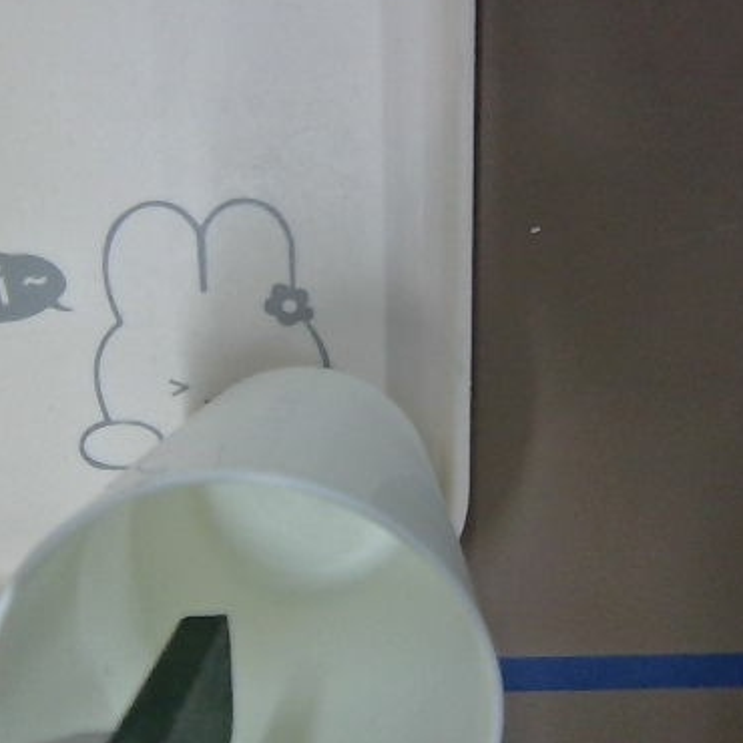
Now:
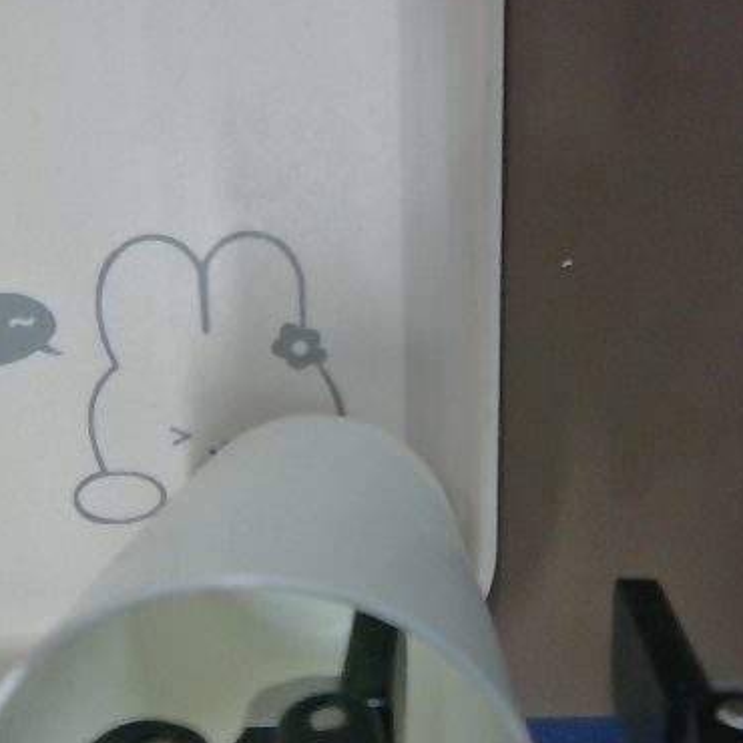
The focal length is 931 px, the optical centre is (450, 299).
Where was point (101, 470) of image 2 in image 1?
[105, 419]
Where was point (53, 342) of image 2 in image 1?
[63, 299]
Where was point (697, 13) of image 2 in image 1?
[653, 0]
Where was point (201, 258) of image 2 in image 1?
[200, 223]
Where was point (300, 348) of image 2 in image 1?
[289, 306]
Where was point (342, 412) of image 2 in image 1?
[327, 365]
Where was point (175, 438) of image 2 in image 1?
[174, 390]
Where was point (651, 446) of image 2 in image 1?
[613, 401]
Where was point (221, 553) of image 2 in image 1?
[216, 463]
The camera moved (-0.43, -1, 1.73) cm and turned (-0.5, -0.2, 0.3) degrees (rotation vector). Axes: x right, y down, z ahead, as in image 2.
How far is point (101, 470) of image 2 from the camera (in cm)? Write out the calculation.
In image 1: (105, 419)
Lens distortion: small
With the camera's turn undone = (105, 419) rotated by (0.5, 0.2, -0.3) degrees = (110, 412)
Parallax in y = 412 - 470 = -58 px
Pixels from centre = 412 - 299 = 113 px
Depth = (focal length · move down - pixels from centre · move ahead) / parallax = (931 · (-1) - 113 · 1.73) / (-58) = (-931 - 195.49) / (-58) = -1126.49 / (-58) = 19.4 cm
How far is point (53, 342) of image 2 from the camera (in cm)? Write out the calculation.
In image 1: (63, 299)
Lens distortion: small
With the camera's turn undone = (63, 299) rotated by (0.5, 0.2, -0.3) degrees = (67, 293)
Parallax in y = 293 - 342 = -49 px
Pixels from centre = 293 - 299 = -6 px
Depth = (focal length · move down - pixels from centre · move ahead) / parallax = (931 · (-1) - (-6) · 1.73) / (-49) = (-931 - (-10.38)) / (-49) = -920.62 / (-49) = 18.8 cm
